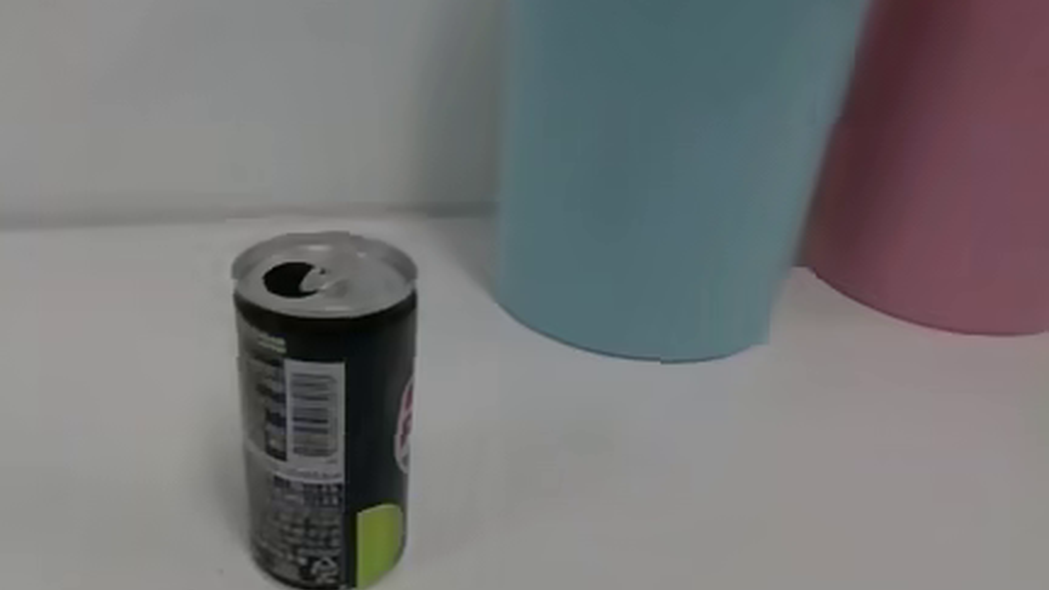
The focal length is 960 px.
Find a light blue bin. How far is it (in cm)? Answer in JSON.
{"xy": [685, 27], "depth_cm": 36.0}
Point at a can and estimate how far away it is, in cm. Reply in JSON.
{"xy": [326, 350], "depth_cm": 25.4}
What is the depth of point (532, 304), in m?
0.460
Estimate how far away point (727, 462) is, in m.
0.383
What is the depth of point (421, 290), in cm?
49.5
